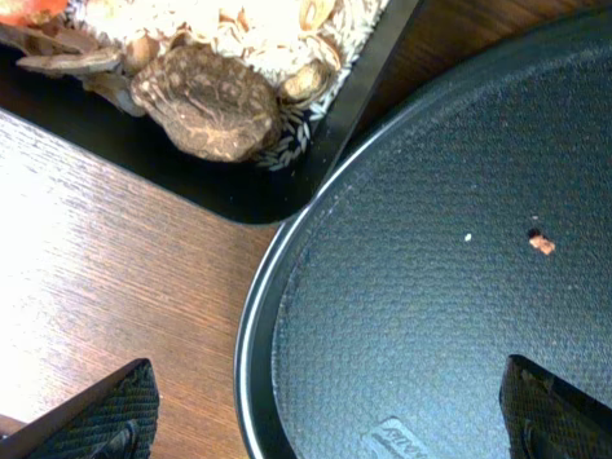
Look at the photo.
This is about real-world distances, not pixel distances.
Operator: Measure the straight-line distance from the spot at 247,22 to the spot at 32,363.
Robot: 22.1 centimeters
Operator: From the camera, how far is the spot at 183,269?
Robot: Looks like 21.2 centimeters.
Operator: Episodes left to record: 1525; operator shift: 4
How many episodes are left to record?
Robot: 1525 episodes
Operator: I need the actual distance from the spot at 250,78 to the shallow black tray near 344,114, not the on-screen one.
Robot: Best guess: 3.9 centimeters.
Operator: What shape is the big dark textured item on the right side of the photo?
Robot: Round, with a raised rim
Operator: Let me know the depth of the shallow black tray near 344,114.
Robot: I'd estimate 15.9 centimeters.
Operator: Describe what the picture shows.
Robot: A black container holding rice-like grains, a brown wrinkled lump and other dry bits sits on a wooden surface beside a large dark round tray with a few crumbs on it, with dark gripper fingers at the bottom edge.
